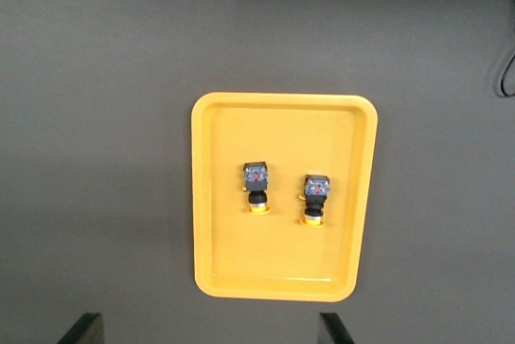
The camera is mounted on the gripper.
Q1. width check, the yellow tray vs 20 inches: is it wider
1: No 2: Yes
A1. 1

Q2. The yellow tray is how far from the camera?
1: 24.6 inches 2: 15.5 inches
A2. 1

